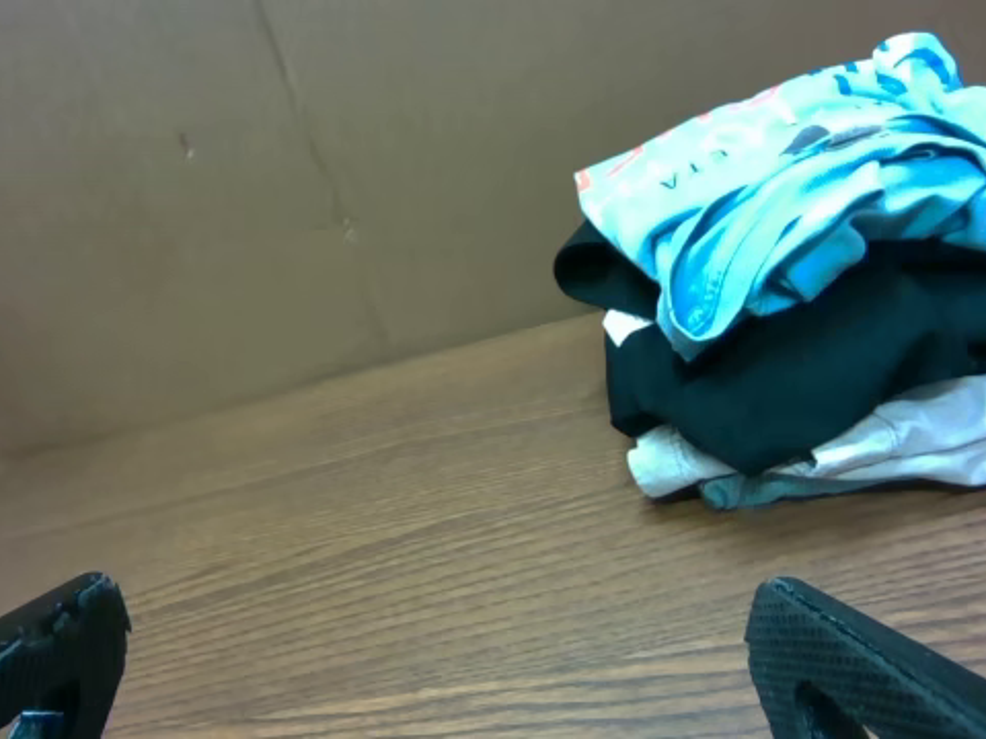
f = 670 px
Gripper vs the cloth at 874,152 in the camera picture: move up or move down to point straight at it?
=> Up
Tell me whether the jaws would still fall short of the cloth at 874,152 once pushed 4.8 inches along their axis. (Y/N)
=> Y
Quick one: lateral offset from the jaws to the cloth at 874,152? Roughly is fine. Say it as you would aloud.
=> Right: eight inches
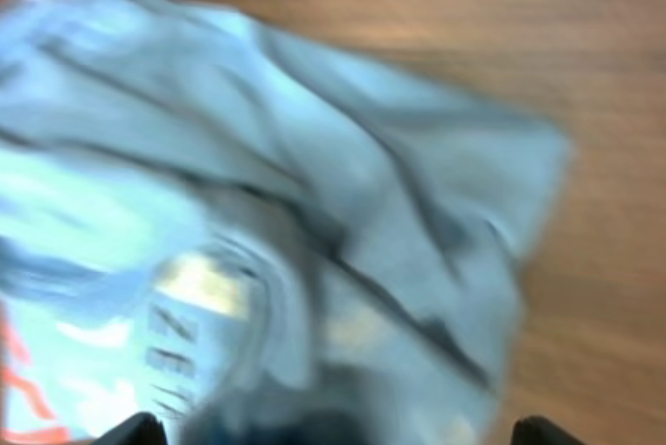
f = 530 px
Gripper vs the cloth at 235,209 in the camera picture: move up or move down to point straight at it?
=> Up
Tell me whether the jaws would still fall short of the cloth once pushed 2.4 inches along their axis. (Y/N)
=> Y
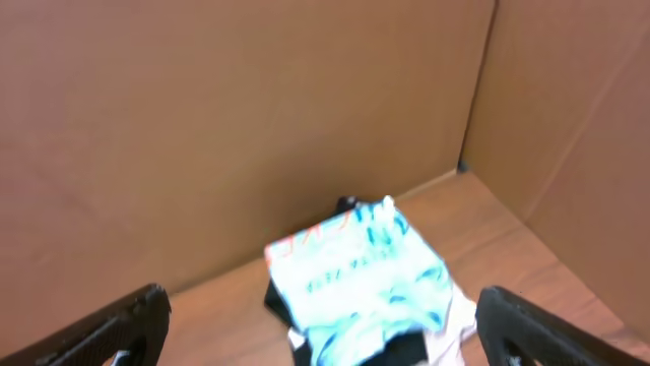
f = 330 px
Tell me whether the jaws would still fall short of the cloth at 360,275 once pushed 20 inches along their axis. (Y/N)
=> N
